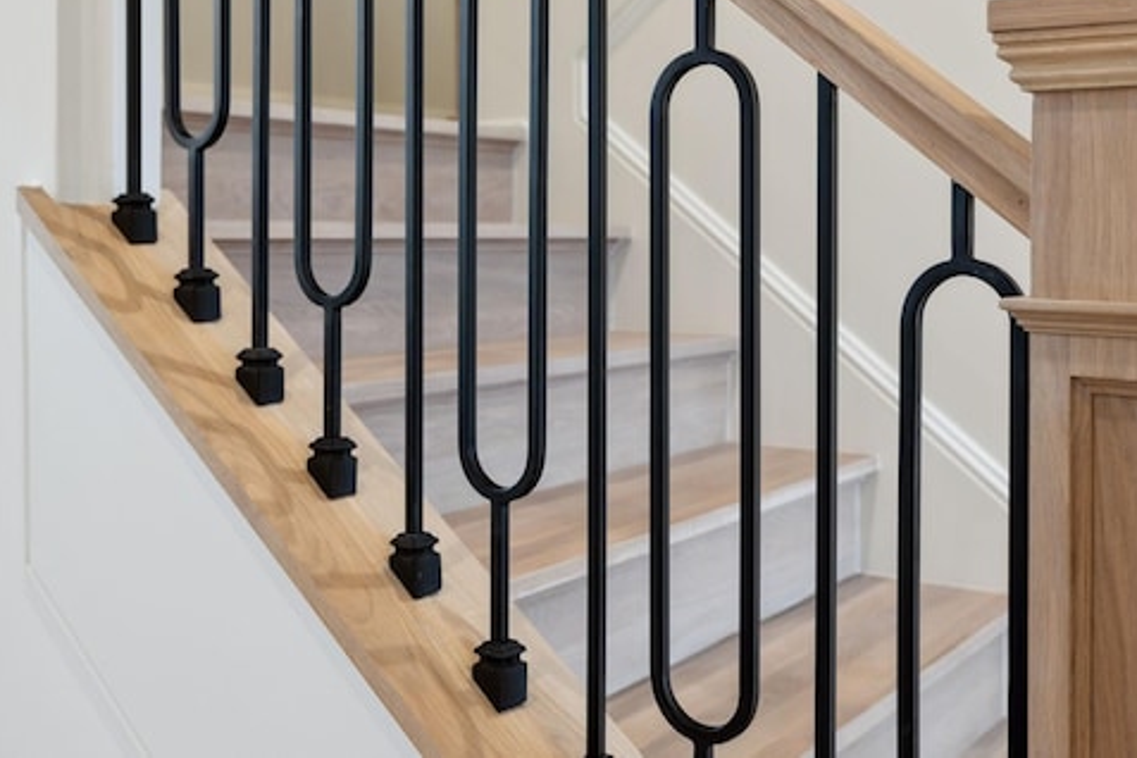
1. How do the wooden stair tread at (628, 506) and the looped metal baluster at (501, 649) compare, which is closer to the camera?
the looped metal baluster
